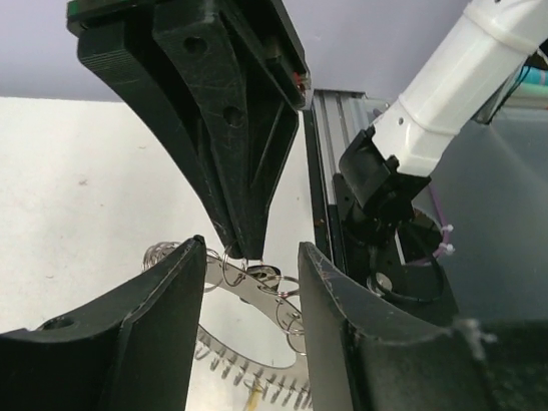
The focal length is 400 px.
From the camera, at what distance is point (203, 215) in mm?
520

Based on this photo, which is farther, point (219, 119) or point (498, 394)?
point (219, 119)

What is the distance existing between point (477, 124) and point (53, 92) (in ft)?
2.485

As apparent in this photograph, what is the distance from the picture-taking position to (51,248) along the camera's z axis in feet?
1.537

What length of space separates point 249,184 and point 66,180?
0.452 meters

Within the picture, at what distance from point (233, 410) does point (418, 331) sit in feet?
1.183

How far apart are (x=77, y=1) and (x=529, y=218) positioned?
0.623 meters

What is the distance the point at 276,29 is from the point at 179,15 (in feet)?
0.184

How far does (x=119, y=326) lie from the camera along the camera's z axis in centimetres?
7.1

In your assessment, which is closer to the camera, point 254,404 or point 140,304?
point 140,304

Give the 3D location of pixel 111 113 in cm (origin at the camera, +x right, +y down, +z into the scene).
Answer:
(-26.4, -14.9, 62.9)

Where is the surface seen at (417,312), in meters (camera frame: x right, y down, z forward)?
(0.165, 0.123, 0.458)

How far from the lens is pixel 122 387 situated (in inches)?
2.65

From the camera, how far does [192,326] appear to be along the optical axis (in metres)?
0.127

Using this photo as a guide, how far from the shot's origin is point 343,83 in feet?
2.285

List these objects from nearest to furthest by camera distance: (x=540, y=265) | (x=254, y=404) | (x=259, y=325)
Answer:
1. (x=254, y=404)
2. (x=259, y=325)
3. (x=540, y=265)

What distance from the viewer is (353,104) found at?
0.701m

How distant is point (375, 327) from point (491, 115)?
2.417ft

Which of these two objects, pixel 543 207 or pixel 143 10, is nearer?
pixel 143 10

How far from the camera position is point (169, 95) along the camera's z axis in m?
0.151

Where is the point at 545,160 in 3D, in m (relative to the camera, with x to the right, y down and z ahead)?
(0.447, -0.073, 0.654)

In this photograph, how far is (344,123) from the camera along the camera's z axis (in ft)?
2.190

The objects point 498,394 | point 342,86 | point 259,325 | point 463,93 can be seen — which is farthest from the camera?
point 342,86
